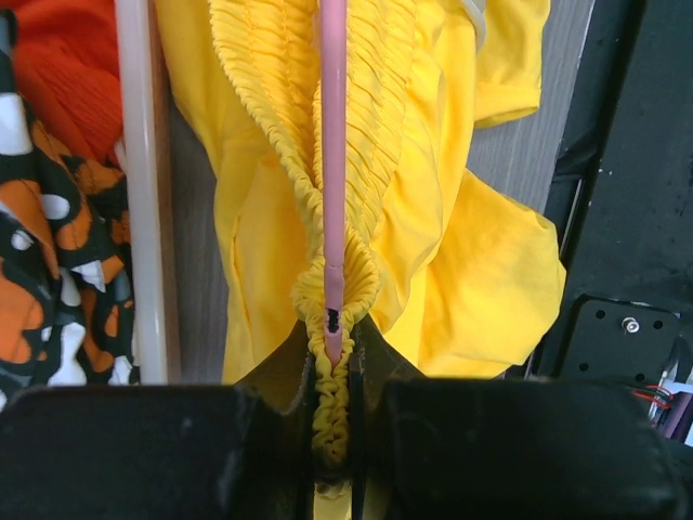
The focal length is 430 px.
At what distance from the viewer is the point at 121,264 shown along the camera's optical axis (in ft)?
0.60

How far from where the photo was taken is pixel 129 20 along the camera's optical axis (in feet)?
0.59

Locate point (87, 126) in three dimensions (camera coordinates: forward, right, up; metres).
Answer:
(0.218, -0.135, 0.070)

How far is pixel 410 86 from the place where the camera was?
0.547ft

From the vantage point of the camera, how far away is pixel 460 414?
33 millimetres

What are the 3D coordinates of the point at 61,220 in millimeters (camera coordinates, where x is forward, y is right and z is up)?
(162, -110, 16)

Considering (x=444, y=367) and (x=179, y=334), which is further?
(x=179, y=334)

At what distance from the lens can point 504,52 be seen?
235 millimetres

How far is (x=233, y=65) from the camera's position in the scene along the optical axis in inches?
5.07

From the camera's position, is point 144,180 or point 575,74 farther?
point 575,74

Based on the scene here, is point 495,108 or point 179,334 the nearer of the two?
point 495,108

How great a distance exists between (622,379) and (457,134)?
0.23 meters

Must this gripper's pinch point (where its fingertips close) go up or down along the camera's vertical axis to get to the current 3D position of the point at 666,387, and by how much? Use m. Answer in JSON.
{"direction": "down", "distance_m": 0.072}

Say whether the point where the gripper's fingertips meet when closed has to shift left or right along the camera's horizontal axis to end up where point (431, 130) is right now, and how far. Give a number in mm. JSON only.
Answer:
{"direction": "right", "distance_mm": 38}

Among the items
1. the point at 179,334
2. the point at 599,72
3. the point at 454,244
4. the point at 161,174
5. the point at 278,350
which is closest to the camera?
the point at 278,350

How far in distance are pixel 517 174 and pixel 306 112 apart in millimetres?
196

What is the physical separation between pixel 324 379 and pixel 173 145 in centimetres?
25.5

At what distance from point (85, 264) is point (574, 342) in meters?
0.30

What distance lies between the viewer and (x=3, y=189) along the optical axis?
0.14 metres

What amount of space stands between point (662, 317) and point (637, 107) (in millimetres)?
144

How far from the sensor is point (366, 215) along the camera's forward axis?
143 millimetres

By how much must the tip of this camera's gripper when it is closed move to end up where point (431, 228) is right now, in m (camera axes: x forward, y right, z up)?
(0.020, 0.037, 0.032)

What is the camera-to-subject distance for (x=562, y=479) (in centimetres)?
3.0

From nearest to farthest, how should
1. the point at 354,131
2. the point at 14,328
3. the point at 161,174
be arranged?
the point at 354,131, the point at 14,328, the point at 161,174

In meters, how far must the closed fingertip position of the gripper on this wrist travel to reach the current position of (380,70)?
0.09

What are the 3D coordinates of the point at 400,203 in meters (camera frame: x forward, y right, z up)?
(0.163, 0.020, 0.023)

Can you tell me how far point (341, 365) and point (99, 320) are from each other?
16.5 cm
